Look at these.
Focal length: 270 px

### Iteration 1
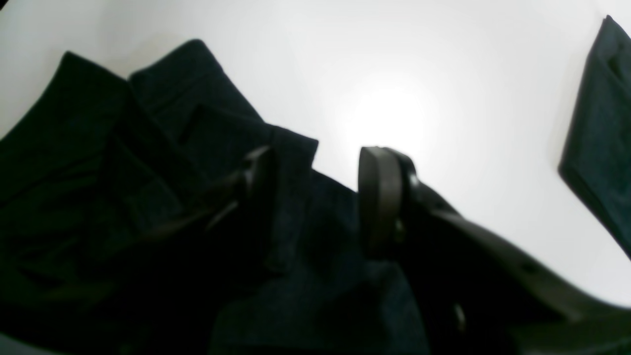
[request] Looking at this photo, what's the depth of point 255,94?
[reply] 6.2 inches
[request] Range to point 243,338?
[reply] 5.1 inches
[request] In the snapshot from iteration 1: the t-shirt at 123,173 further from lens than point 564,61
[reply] No
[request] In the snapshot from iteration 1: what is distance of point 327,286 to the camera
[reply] 5.4 inches

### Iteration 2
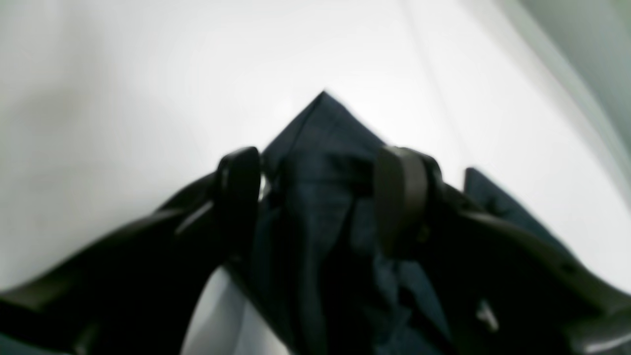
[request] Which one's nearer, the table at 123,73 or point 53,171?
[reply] Point 53,171

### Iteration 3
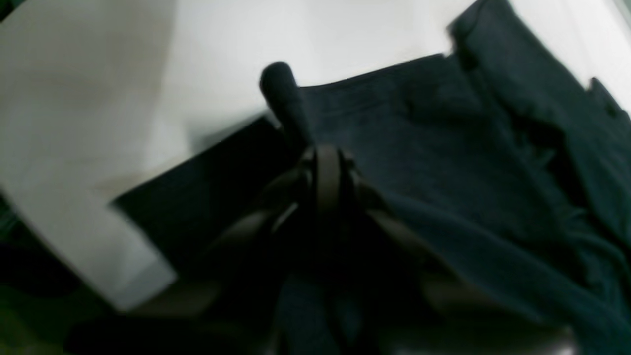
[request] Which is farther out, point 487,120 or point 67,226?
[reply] Point 487,120
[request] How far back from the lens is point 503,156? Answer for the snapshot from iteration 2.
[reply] 11.8 inches
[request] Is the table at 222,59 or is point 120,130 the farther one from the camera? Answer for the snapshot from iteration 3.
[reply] The table at 222,59
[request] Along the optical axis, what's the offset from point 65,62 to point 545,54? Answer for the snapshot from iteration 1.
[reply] 1.3 inches
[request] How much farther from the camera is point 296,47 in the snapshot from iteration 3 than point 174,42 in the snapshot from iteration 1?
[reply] 1.7 inches
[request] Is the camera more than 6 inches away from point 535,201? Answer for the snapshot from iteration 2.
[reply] Yes
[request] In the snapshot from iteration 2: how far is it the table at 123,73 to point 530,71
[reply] 19.5 inches
